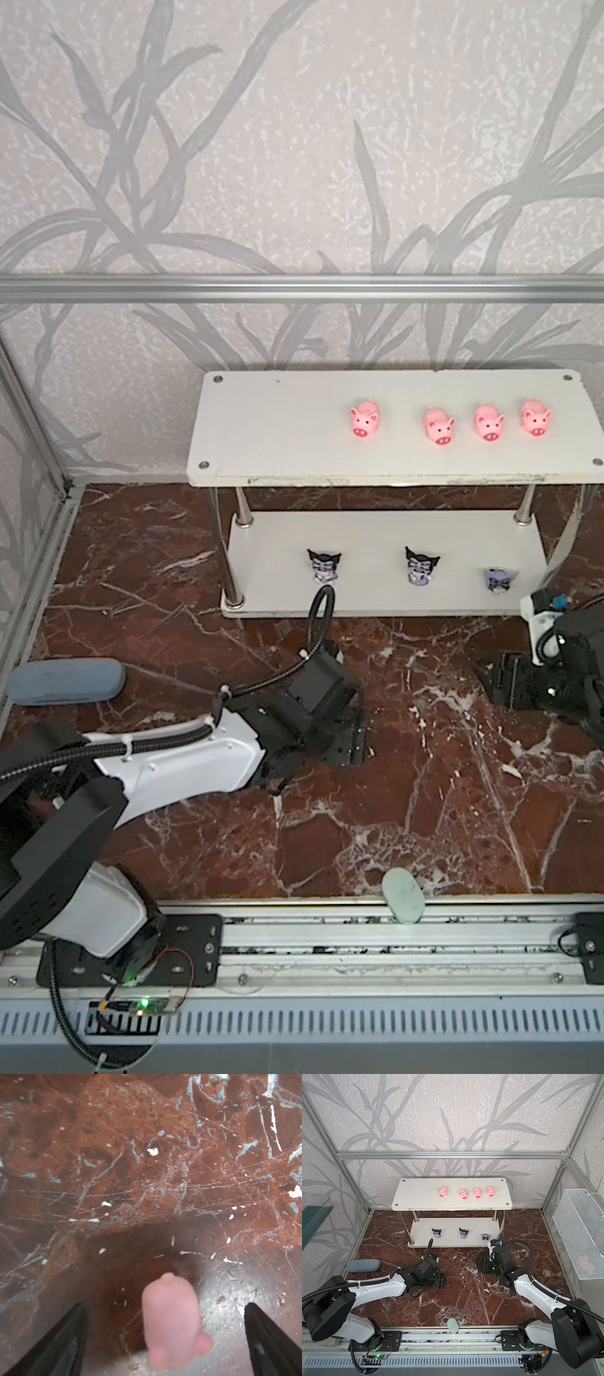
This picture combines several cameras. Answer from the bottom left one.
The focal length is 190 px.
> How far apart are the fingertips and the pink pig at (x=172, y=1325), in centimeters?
approx 0.5 cm
